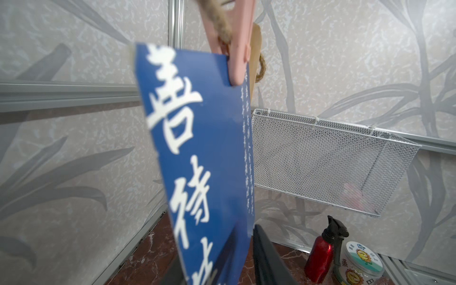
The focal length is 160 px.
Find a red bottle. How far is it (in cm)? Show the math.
Location: (325, 251)
Endpoints: (313, 245), (339, 256)
Size in the image = sqrt((339 - 313)^2 + (256 - 245)^2) = 28 px
Real size ≈ 6.6 cm
Distance = focal length * real size / size in the image = 160 * 6.6 / 28 = 37.7 cm
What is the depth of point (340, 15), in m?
0.39
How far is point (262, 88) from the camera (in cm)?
47.5
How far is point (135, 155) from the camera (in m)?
0.43
